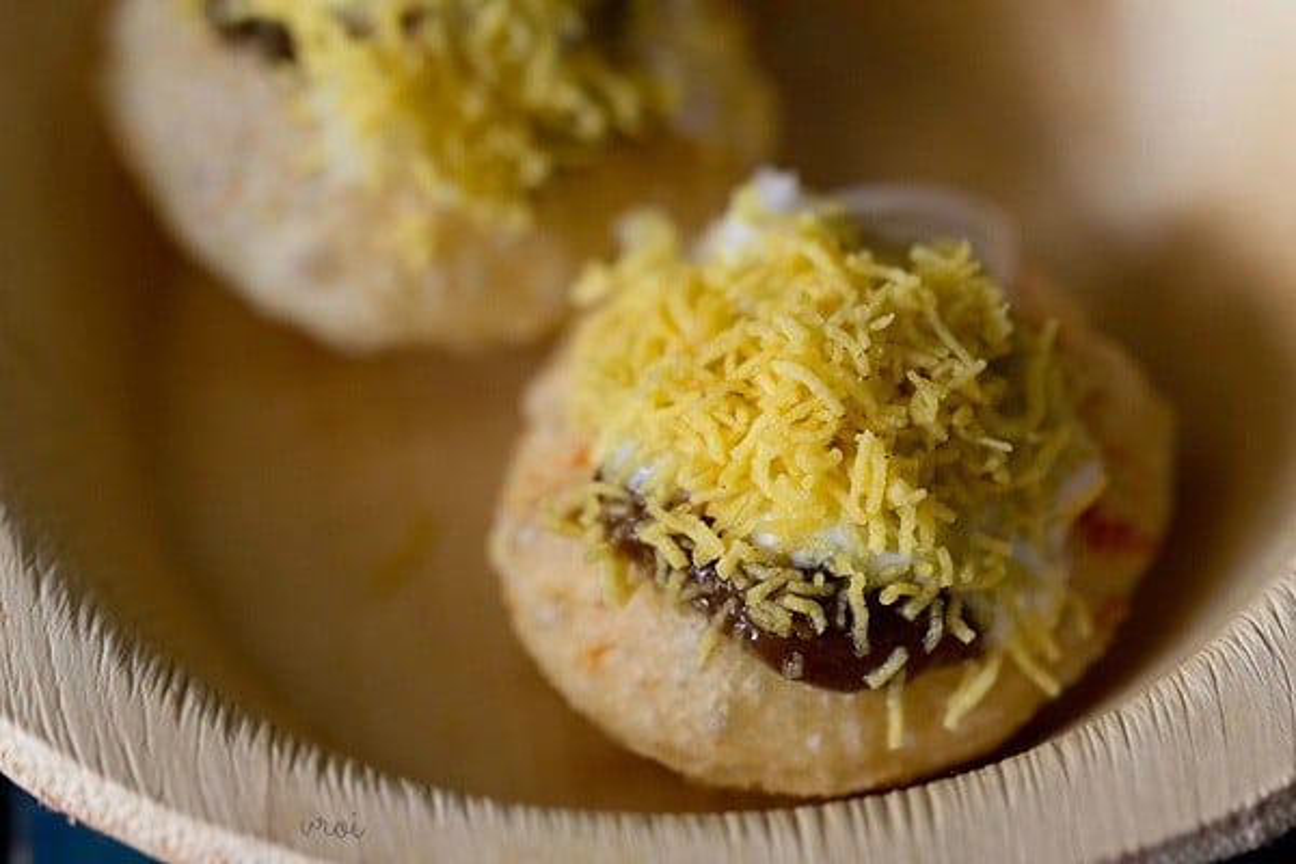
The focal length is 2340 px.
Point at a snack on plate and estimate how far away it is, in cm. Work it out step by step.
Location: (821, 497)
Endpoints: (497, 523), (1165, 478)
Size in the image = sqrt((1165 - 497)**2 + (523 - 478)**2) = 670 px
Real size ~ 5.3 cm
Distance from the camera = focal length * real size / size in the image = 2340 * 5.3 / 670 = 18.5 cm
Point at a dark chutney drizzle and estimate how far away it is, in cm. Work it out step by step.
Location: (804, 642)
Endpoints: (605, 534), (973, 655)
Size in the image = sqrt((973 - 605)**2 + (655 - 534)**2) = 387 px
Real size ~ 3.0 cm
Distance from the camera = focal length * real size / size in the image = 2340 * 3.0 / 387 = 18.1 cm
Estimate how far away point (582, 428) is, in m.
0.201
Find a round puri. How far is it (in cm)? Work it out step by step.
Location: (746, 692)
Endpoints: (545, 666), (1154, 543)
Size in the image = sqrt((1154 - 545)**2 + (666 - 543)**2) = 621 px
Real size ~ 5.1 cm
Distance from the camera = focal length * real size / size in the image = 2340 * 5.1 / 621 = 19.2 cm
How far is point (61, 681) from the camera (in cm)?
17.6
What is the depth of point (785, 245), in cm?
19.5
